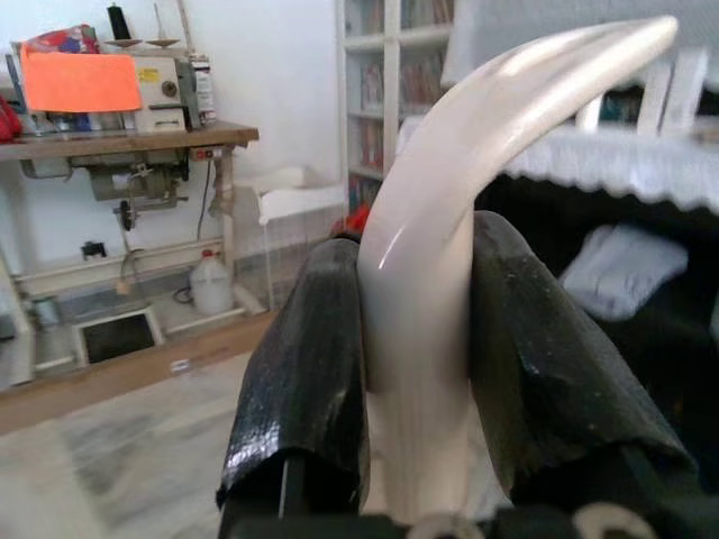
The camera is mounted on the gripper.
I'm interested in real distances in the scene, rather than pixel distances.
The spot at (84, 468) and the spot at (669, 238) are 141.3 cm apart.
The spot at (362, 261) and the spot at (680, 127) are 103.7 cm apart.
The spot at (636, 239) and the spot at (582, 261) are 12.8 cm apart.
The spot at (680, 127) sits 87.2 cm from the camera.
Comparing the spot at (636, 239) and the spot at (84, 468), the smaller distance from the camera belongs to the spot at (636, 239).
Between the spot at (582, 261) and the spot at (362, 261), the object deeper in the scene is the spot at (582, 261).
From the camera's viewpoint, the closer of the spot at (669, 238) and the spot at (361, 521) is the spot at (361, 521).
